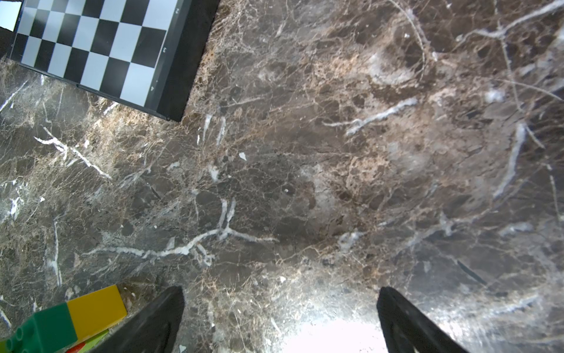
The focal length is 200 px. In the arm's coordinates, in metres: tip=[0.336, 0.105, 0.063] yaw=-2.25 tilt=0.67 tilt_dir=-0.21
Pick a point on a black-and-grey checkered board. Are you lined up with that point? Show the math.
Black-and-grey checkered board: at (95, 42)
Spot straight below the gripper: (304, 264)
Gap right in the picture ≈ -0.202 m
Gap up in the picture ≈ 0.189 m
Picture right, in the arm's axes = (cos(yaw), sin(yaw)) = (cos(-2.25), sin(-2.25)) = (-0.628, -0.778)
Picture up, in the arm's axes = (-sin(yaw), cos(yaw)) = (0.778, -0.628)
Move = gap right × picture right + gap up × picture up = -0.202 × (-0.628, -0.778) + 0.189 × (0.778, -0.628) = (0.274, 0.038) m
New position = tip + move = (0.336, 0.105) + (0.274, 0.038) = (0.610, 0.143) m
Length of the move = √(0.274² + 0.038²) = 0.277 m
Lined up (within 0.02 m)? 0.277 ≥ 0.02, so no
